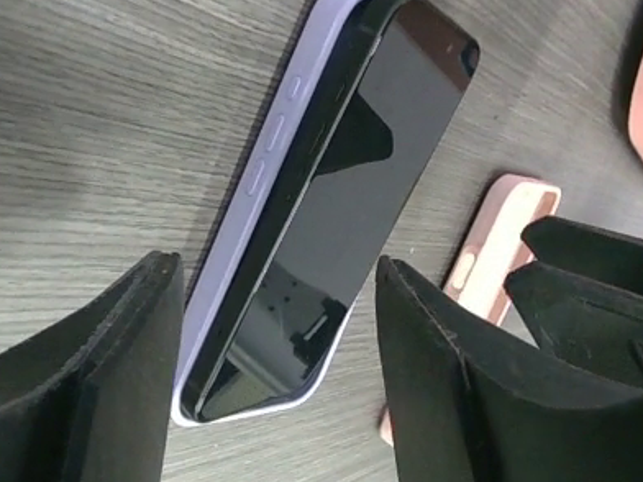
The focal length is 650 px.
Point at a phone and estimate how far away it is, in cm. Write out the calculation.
Position in the image: (386, 99)
Edge pixels: (227, 418), (431, 5)
Size in pixels = sqrt((431 - 227)**2 + (418 - 5)**2) = 461 px
True size ~ 15.0 cm
Depth = focal length * true size / size in pixels = 650 * 15.0 / 461 = 21.1 cm
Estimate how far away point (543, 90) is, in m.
0.33
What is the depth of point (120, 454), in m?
0.09
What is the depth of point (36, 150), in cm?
14.4
